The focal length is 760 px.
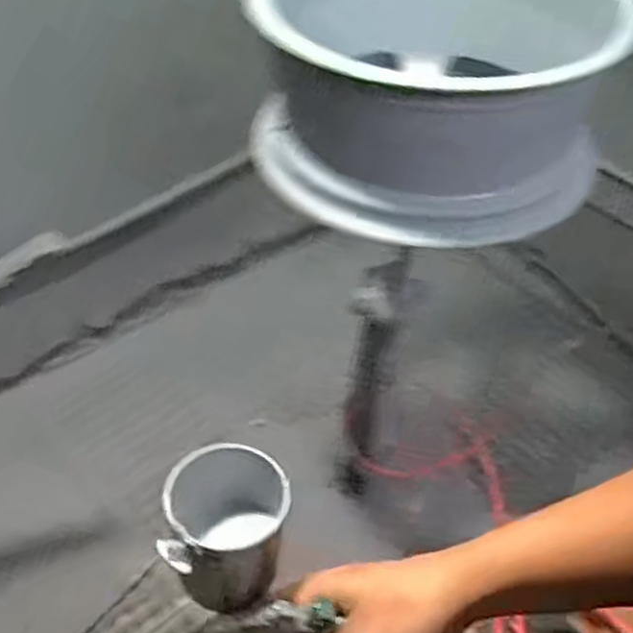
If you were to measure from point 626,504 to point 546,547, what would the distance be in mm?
57

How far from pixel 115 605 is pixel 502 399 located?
88.2cm

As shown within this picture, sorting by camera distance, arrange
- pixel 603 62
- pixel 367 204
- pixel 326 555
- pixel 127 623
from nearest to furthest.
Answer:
pixel 603 62, pixel 367 204, pixel 127 623, pixel 326 555

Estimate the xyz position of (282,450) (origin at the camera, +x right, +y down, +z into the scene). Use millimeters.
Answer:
(-74, 296, 1666)

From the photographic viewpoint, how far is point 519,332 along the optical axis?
5.271 feet

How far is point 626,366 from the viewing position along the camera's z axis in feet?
5.521

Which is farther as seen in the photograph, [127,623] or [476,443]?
[476,443]

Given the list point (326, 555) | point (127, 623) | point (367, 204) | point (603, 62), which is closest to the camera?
point (603, 62)

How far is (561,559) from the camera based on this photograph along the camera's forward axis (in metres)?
0.474

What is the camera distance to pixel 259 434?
1.672 meters

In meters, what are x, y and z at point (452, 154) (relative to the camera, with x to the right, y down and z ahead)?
(0.141, -0.168, 0.780)

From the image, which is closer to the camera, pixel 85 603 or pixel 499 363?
pixel 85 603

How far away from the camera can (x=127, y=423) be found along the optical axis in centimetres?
171.9

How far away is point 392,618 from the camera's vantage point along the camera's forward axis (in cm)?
46.6

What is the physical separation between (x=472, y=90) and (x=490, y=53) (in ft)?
2.686

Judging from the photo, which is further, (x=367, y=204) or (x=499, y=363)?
(x=499, y=363)

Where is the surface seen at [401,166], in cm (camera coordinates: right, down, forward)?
(9.2, -16.1, 81.0)

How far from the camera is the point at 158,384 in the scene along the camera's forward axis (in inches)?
69.68

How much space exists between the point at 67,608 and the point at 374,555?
0.610 m

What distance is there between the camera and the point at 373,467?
152.3 cm

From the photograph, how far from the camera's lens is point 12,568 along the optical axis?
4.512ft

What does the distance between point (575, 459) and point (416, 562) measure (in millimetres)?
1291

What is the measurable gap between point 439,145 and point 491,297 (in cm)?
82.0
